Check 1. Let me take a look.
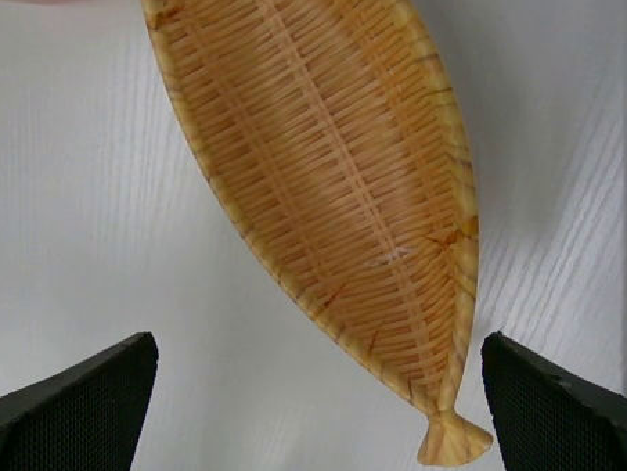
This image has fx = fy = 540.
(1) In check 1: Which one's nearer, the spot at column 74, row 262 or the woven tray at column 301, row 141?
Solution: The woven tray at column 301, row 141.
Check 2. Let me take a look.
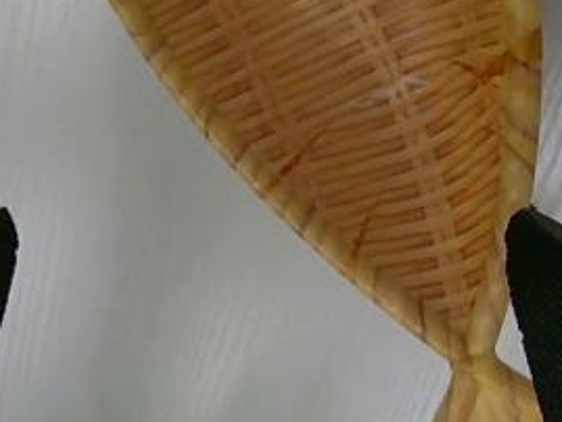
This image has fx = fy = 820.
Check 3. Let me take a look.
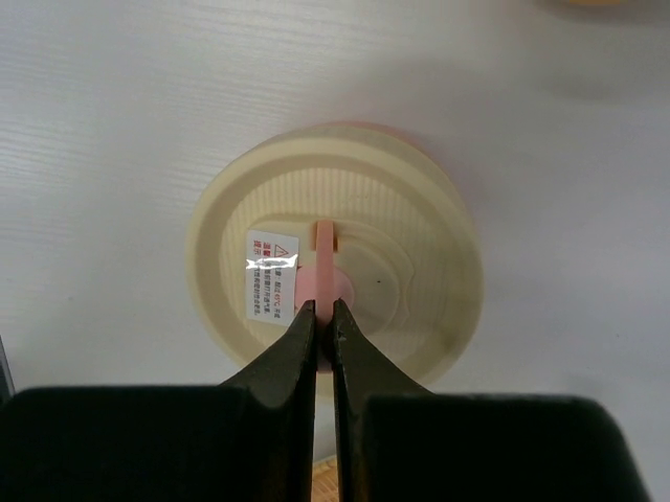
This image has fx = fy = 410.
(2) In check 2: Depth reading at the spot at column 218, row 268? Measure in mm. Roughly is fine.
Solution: 275 millimetres.
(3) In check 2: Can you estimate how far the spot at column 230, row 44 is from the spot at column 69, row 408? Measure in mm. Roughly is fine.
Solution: 181 millimetres.
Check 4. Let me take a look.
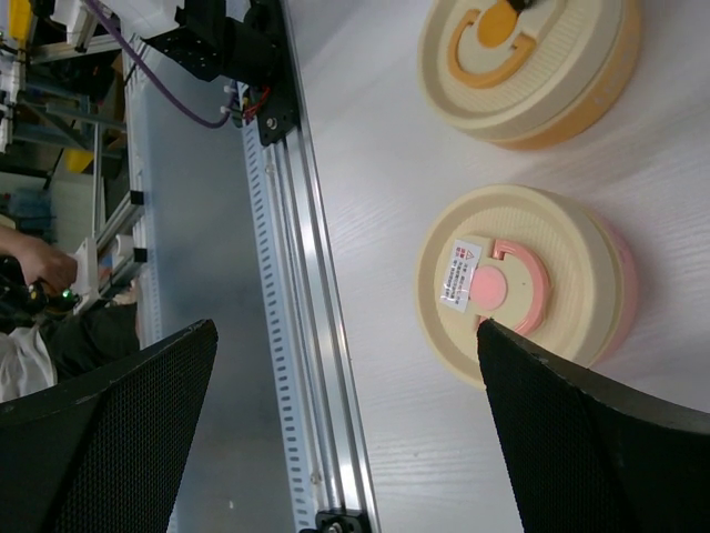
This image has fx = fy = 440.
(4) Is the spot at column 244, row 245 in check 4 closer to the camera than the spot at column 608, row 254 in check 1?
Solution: No.
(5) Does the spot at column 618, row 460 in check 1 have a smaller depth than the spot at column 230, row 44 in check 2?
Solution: Yes.
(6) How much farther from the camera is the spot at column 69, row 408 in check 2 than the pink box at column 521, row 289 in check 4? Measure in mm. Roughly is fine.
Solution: 106 millimetres.
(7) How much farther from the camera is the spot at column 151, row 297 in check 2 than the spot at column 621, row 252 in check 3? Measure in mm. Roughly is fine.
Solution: 78 millimetres.
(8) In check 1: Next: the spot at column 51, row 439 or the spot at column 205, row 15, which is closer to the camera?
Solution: The spot at column 51, row 439.
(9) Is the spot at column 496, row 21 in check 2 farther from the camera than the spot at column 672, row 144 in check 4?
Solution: No.
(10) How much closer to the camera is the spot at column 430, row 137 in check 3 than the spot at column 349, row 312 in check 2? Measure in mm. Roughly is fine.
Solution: 66 millimetres.
